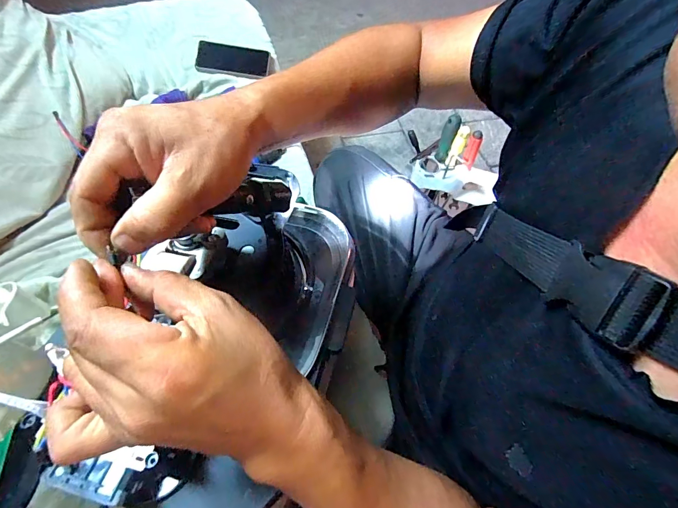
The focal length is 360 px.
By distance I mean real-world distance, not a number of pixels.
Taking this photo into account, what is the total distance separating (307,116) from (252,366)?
8.42 inches

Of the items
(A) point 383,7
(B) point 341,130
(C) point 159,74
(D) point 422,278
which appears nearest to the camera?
(B) point 341,130

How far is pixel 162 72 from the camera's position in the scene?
32.58 inches

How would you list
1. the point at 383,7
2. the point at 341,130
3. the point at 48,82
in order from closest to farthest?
the point at 341,130 < the point at 48,82 < the point at 383,7

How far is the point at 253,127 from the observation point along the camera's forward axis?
0.847 feet

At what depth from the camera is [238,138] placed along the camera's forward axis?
24.7cm

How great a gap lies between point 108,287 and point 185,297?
41 millimetres

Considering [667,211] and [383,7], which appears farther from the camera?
[383,7]

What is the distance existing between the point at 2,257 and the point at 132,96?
443 mm

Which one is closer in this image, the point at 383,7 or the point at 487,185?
the point at 487,185

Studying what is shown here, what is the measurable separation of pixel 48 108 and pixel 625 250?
0.88m

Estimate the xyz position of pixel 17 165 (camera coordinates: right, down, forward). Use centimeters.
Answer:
(-54.6, -15.1, 61.5)

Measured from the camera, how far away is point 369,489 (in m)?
0.24

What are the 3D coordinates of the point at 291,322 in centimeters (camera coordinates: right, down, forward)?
(-4.9, 7.1, 37.2)

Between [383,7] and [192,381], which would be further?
[383,7]

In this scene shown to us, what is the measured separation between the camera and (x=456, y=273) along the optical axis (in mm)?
523

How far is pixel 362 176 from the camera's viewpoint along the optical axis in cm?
57.2

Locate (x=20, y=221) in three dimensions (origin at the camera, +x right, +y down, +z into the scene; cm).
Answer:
(-50.7, -5.2, 57.6)

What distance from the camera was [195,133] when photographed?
0.23 metres

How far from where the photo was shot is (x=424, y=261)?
54.0 centimetres

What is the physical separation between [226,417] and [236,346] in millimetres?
36

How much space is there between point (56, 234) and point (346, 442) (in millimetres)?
614

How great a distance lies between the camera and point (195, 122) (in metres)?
0.23
